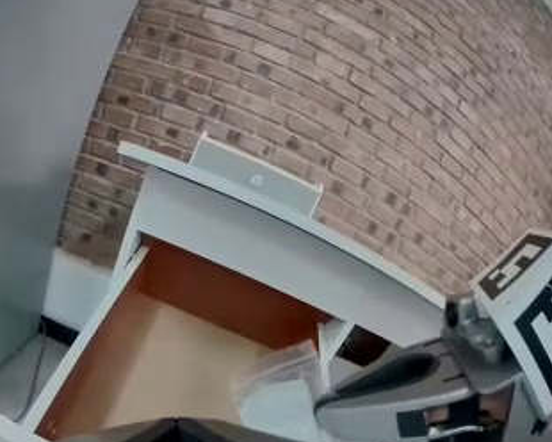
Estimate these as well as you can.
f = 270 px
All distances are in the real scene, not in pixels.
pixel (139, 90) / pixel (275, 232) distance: 74cm
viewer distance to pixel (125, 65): 75cm
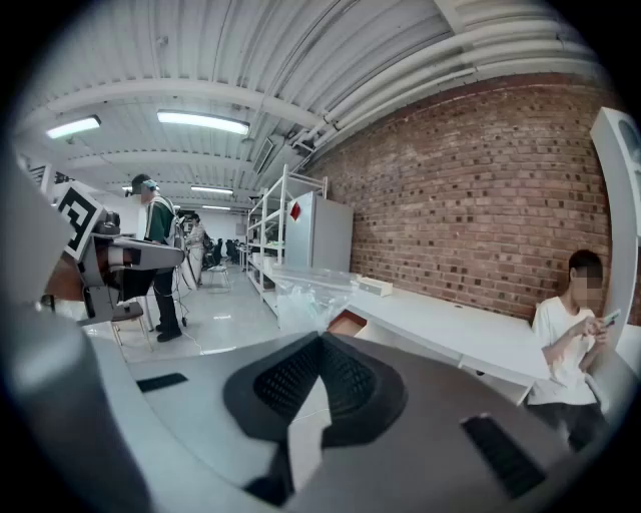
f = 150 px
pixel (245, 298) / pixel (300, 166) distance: 267cm
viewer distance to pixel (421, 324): 63cm
